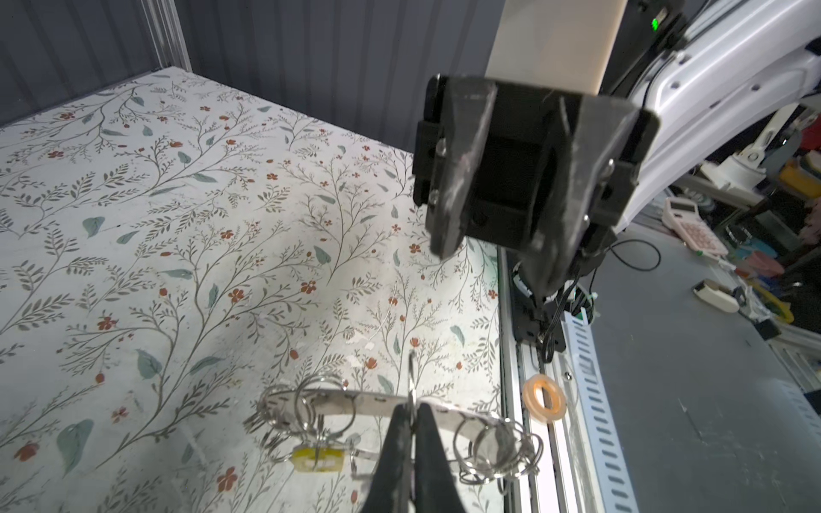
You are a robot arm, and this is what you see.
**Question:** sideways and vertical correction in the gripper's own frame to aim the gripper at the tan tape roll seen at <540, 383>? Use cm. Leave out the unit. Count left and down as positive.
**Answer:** -15.6, 19.0

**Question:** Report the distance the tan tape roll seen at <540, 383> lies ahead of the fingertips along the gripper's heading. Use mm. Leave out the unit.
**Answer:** 178

